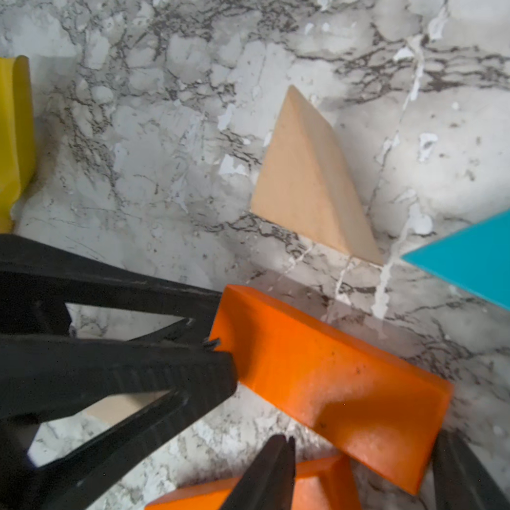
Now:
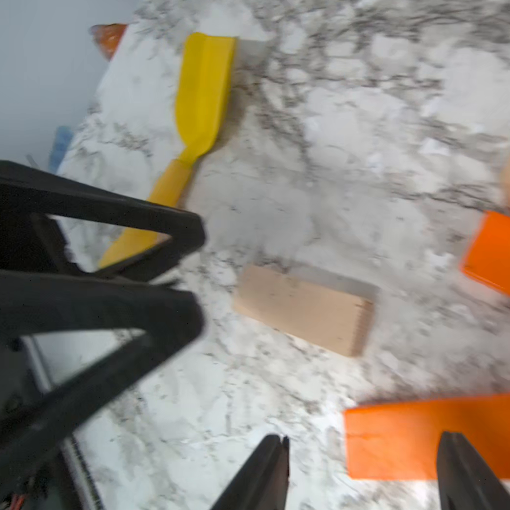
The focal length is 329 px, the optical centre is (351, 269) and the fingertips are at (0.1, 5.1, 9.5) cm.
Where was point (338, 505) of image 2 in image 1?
out of view
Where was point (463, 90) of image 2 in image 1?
[255, 94]
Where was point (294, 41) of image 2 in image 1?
[99, 53]
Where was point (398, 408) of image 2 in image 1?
[190, 501]
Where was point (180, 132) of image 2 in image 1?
out of view
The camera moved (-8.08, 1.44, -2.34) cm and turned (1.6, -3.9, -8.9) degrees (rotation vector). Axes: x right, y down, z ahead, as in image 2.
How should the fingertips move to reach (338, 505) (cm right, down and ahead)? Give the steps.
Match in image 1: out of view, so can't triangulate
Depth: about 16.0 cm
Right of the camera: about -0.6 cm
Down from the camera: about 10.7 cm
Offset = (right, down, depth) - fingertips = (-0.6, 10.7, 16.0) - (0.1, 5.1, 9.5) = (-0.7, 5.6, 6.5) cm
Between the fingers? no
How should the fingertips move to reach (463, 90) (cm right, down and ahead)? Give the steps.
Match in image 1: (255, 94)
Lens distortion: small
With the camera's turn undone = (255, 94) rotated by (-1.6, 3.9, 8.9) degrees = (306, 97)
Shift in x = 306 - 463 = -157 px
Pixels from centre = 306 - 351 = -45 px
Depth = (focal length * move right - pixels from centre * move ahead) / shift = (329 * (-8.08) - (-45) * (-2.34)) / (-157) = (-2658.32 - 105.3) / (-157) = -2763.62 / (-157) = 17.6 cm
Right of the camera: about 6.0 cm
Down from the camera: about -8.9 cm
Offset = (right, down, depth) - fingertips = (6.0, -8.9, 17.6) - (0.1, 5.1, 9.5) = (5.9, -14.0, 8.1) cm
Between the fingers? no
